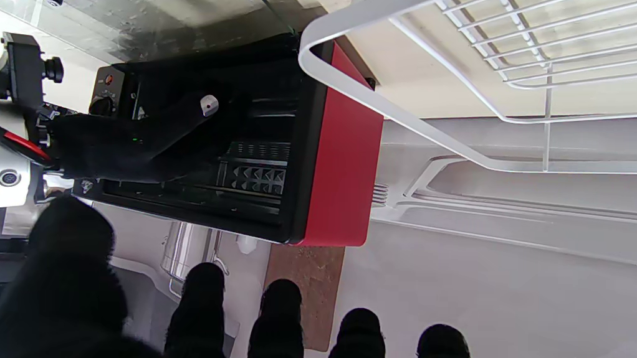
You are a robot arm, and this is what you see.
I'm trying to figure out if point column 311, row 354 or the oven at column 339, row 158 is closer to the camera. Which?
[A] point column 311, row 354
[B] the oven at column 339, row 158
B
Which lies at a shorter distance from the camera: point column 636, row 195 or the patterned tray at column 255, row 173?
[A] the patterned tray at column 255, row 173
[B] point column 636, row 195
A
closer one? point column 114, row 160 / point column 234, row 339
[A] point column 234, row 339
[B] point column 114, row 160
B
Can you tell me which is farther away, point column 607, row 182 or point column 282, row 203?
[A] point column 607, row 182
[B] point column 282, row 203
A
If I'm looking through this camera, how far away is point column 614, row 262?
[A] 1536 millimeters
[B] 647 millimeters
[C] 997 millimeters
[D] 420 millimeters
D
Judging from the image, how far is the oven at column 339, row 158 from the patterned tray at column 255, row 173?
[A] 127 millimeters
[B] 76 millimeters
B
